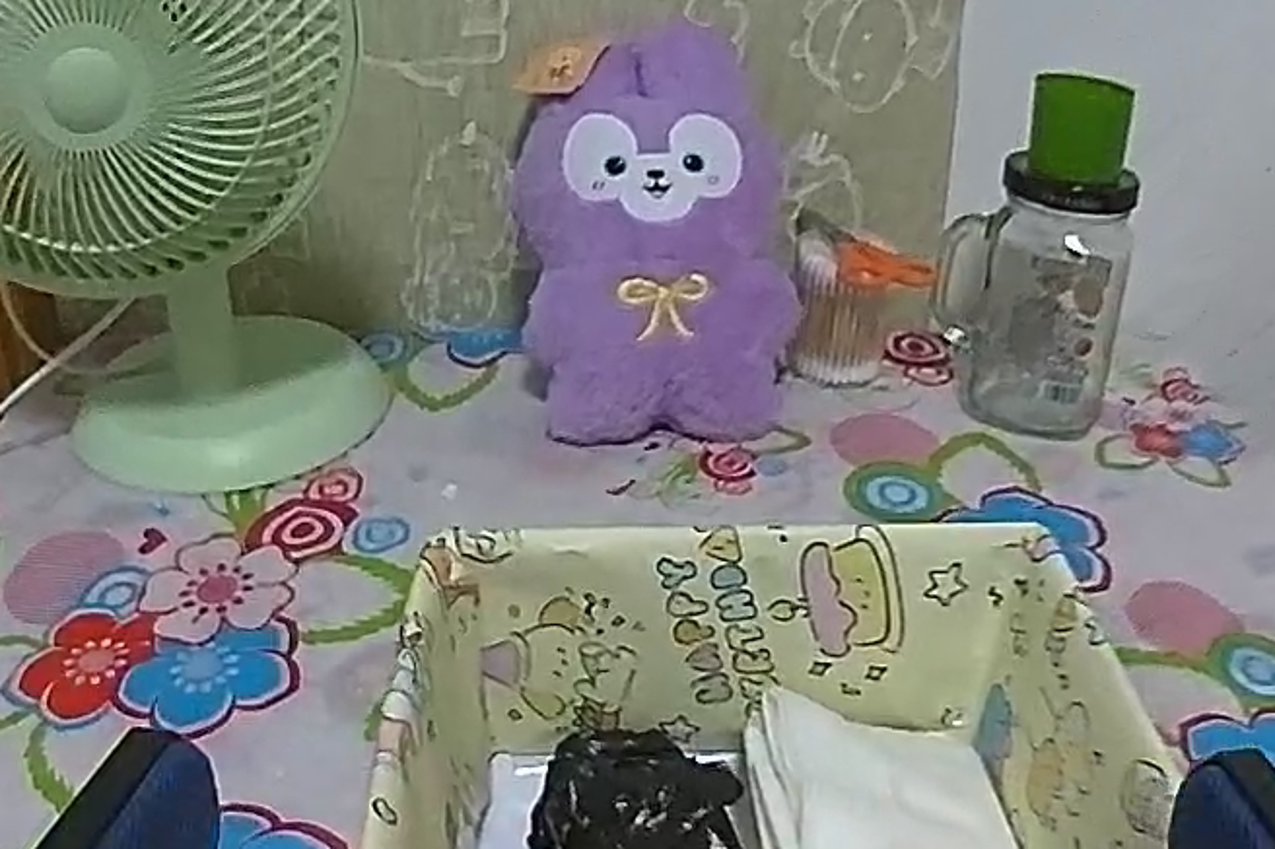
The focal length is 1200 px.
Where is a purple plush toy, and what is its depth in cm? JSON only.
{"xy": [648, 183], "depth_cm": 58.8}
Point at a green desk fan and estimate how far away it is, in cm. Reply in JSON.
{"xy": [107, 61], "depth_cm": 40.2}
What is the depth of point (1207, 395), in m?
0.669
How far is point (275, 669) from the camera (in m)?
0.436
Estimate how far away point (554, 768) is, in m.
0.355
